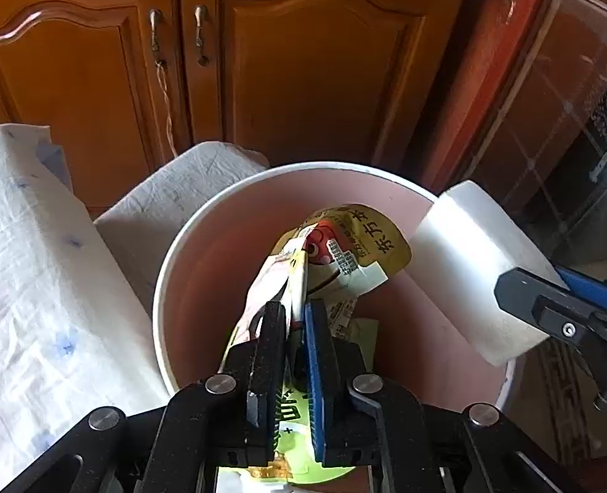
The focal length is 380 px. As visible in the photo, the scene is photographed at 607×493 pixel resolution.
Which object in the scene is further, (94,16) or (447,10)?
(447,10)

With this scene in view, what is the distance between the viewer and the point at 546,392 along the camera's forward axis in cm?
85.0

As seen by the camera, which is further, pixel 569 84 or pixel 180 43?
pixel 180 43

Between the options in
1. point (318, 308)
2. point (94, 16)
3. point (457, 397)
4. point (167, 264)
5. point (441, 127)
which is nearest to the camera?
point (318, 308)

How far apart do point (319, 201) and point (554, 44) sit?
17.61 inches

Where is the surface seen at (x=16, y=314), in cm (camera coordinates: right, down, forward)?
(-17.2, 4.5, 17.9)

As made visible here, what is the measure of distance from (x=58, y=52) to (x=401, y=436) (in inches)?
27.40

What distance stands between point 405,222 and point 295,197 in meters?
0.081

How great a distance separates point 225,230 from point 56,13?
51.8 cm

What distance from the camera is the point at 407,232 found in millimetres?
269

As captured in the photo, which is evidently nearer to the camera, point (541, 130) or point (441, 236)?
point (441, 236)

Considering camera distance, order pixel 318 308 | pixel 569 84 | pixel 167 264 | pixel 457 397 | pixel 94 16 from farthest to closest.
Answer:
pixel 94 16, pixel 569 84, pixel 457 397, pixel 167 264, pixel 318 308

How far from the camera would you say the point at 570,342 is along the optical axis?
0.357 feet

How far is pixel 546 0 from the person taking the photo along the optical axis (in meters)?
0.372

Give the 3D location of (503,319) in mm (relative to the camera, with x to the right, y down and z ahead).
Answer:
(86, 33, 146)

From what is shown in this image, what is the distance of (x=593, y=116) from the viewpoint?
345 mm

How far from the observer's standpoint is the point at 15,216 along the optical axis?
8.27 inches

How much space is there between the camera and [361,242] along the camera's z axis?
0.452ft

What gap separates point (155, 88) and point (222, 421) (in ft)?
2.094

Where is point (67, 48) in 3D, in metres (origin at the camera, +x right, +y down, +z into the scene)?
(-0.393, -0.322, 0.480)

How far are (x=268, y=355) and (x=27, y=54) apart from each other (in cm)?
69.3

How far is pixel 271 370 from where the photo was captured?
0.087 meters

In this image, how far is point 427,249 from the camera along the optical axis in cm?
16.7
